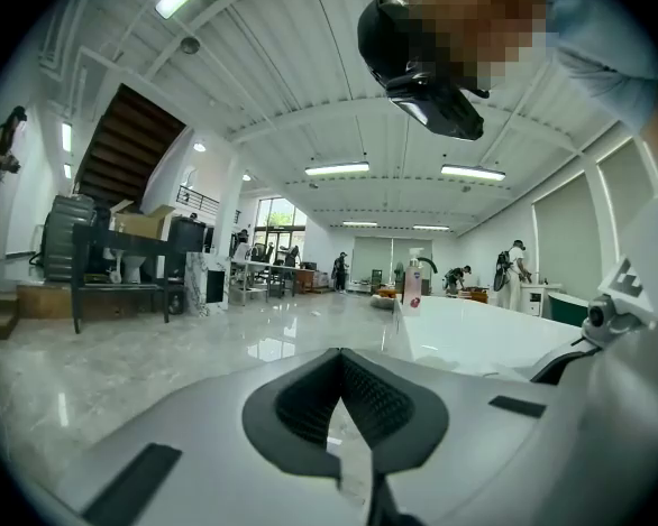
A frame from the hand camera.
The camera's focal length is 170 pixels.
depth check: the point at (231,365) vs the point at (381,128), which is farther
point at (381,128)
What's the distance from my viewpoint to the point at (398,159)? I need it in feet. Just the number.
8.8
Camera-to-point at (230,315) range? I need it in feet. Just the number.
6.8
Which is closer to the camera if you compare the point at (320,268) and the point at (371,330)?
point at (371,330)
Kindly provide the distance between the point at (231,365) and the point at (398,159). I need it in feet. Just the number.
12.0
how far away is the point at (217,169) from the camera in this shot
I need it in feet. Just the number.
21.8
